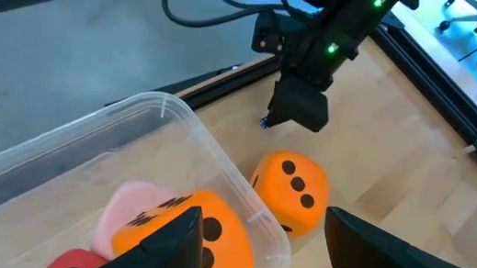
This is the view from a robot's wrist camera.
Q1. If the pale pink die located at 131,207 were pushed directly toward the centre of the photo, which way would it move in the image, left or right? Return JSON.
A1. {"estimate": "right"}

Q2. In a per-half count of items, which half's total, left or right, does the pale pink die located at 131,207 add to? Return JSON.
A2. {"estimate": "left"}

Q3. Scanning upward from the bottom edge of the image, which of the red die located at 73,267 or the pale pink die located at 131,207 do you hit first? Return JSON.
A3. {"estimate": "the red die"}

